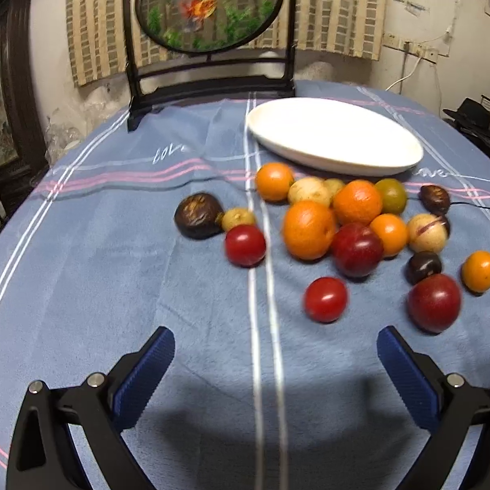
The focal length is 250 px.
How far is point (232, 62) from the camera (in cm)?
39.0
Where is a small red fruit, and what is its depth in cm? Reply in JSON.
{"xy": [325, 296], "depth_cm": 14.7}
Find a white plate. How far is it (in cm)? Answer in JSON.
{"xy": [332, 136], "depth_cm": 33.9}
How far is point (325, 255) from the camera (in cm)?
19.7
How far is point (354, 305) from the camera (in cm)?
16.8
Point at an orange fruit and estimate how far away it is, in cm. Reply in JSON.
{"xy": [310, 223], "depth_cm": 17.2}
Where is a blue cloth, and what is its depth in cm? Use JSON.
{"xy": [92, 265], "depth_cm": 18.0}
